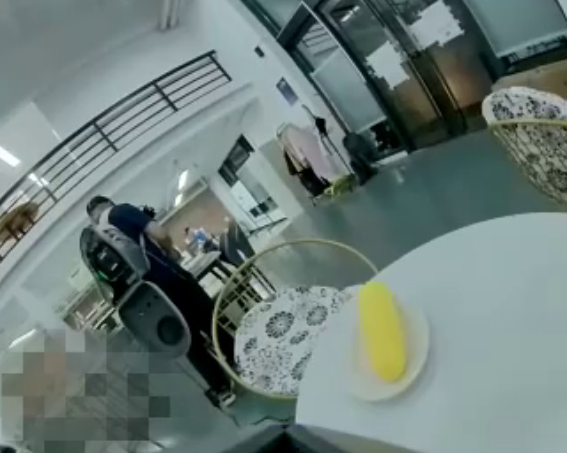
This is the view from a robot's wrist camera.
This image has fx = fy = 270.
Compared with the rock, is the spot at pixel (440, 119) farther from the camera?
I can't tell, because I don't see any rock.
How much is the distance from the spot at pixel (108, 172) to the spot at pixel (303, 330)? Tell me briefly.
Straight line: 14.7 ft.
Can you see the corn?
yep
